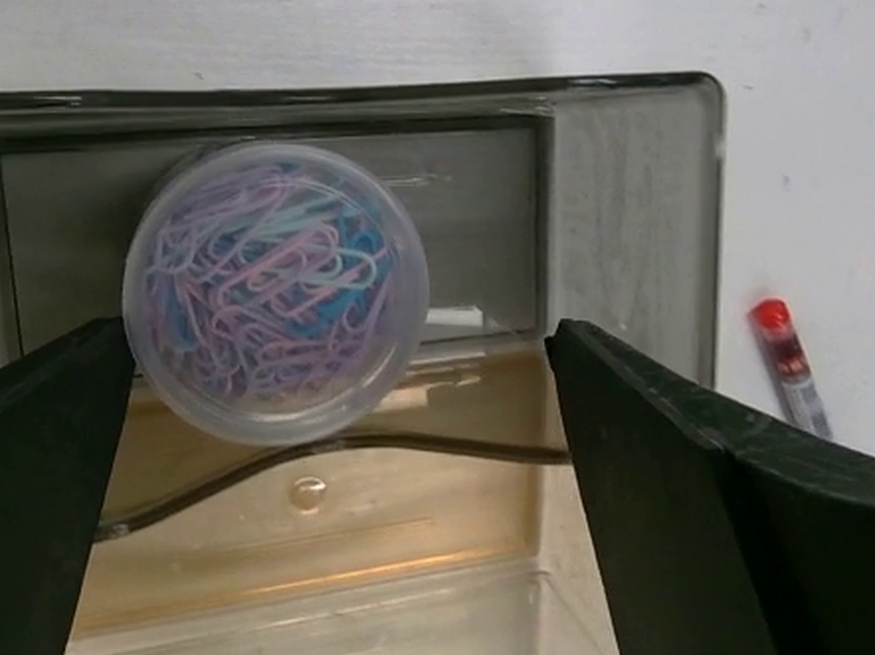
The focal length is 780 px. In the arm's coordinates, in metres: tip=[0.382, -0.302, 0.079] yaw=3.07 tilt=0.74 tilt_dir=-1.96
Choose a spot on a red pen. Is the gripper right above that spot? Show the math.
Red pen: at (773, 319)
Spot straight below the gripper: (334, 327)
Error right in the image ≈ 0.154 m
Error up in the image ≈ -0.026 m
Image right, in the arm's axes = (cos(yaw), sin(yaw)) = (cos(3.07), sin(3.07)) = (-0.997, 0.072)
Image up, in the arm's axes = (-sin(yaw), cos(yaw)) = (-0.072, -0.997)
Move = error right × image right + error up × image up = 0.154 × (-0.997, 0.072) + (-0.026) × (-0.072, -0.997) = (-0.152, 0.037) m
New position = tip + move = (0.382, -0.302) + (-0.152, 0.037) = (0.230, -0.265) m
Distance to move = √((-0.152)² + 0.037²) = 0.156 m
Lined up (within 0.02 m)? 0.156 ≥ 0.02, so no
